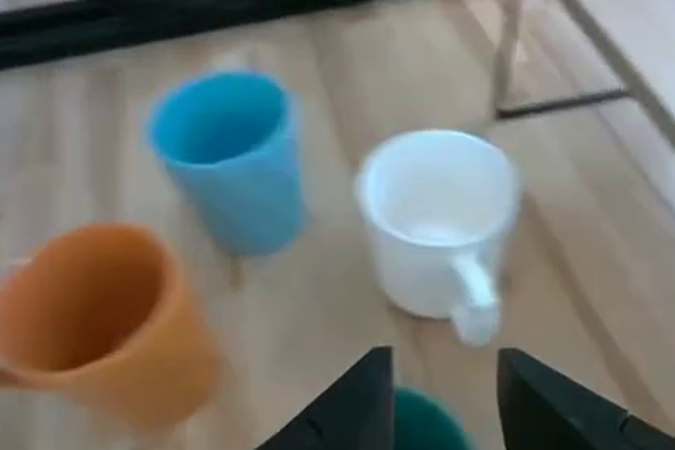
> Scanning the photo from top to bottom, do you reach the orange mug at (95,333) before the blue mug at (223,136)?
1) yes
2) no
2) no
> Seen from the wrist camera, should the robot steer its gripper right or left to retreat from the blue mug at (223,136)?
1) left
2) right
2) right
> Which way would a fan aimed from the white mug at (438,182) at the blue mug at (223,136) push the air, right or left as seen by the camera?
1) left
2) right
1) left
> Looking at this photo, which side of the orange mug at (95,333) holds the white mug at (438,182), left or right?
1) left
2) right
2) right
